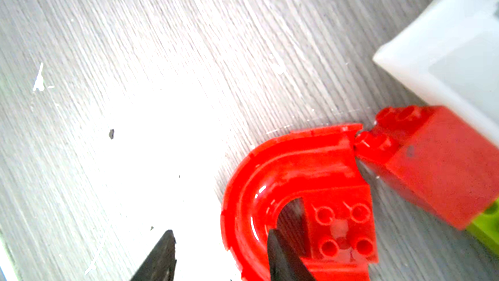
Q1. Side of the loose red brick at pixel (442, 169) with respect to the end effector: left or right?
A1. Right, judging by the image.

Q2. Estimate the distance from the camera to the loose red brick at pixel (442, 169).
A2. The loose red brick at pixel (442, 169) sits about 7.8 centimetres away.

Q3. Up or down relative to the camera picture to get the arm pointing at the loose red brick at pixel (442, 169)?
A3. Up, in its own frame.

